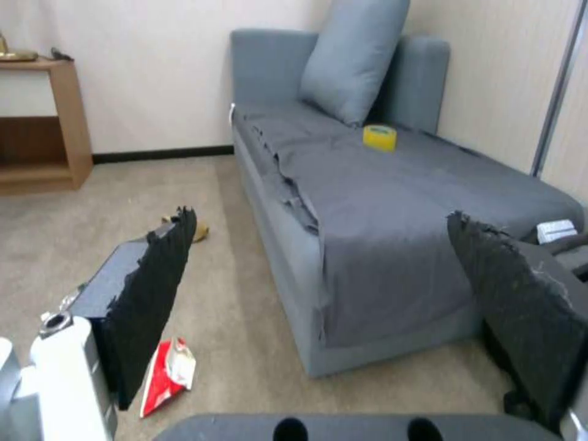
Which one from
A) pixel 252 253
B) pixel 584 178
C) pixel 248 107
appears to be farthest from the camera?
pixel 248 107

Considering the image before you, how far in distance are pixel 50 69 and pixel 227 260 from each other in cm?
104.7

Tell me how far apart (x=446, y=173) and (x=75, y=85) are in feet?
5.884

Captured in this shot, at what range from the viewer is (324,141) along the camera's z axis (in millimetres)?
1076

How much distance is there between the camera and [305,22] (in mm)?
1877

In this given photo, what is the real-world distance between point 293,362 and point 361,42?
1.030 metres

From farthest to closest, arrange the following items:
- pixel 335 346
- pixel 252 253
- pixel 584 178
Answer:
pixel 252 253, pixel 584 178, pixel 335 346

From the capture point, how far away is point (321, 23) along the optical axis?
1906mm

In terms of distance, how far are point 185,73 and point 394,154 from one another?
1.334 meters

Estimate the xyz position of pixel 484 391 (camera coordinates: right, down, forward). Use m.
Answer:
(0.466, 0.314, 0.726)

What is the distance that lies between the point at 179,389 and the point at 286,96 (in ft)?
4.631

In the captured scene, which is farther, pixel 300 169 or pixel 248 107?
pixel 248 107

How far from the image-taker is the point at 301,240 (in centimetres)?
61.6

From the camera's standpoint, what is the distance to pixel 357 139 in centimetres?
110.4

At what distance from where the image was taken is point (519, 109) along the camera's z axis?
37.75 inches

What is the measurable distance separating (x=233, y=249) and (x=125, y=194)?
27.73 inches

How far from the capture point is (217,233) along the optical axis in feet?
4.016

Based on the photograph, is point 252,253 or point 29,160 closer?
point 252,253

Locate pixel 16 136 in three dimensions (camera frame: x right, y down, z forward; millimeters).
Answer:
(-1447, -331, 1542)

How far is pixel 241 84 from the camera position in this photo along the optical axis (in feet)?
5.632

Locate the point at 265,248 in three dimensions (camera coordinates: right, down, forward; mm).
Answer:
(-104, 73, 1067)

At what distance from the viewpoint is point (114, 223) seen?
1.250m

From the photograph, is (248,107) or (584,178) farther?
(248,107)
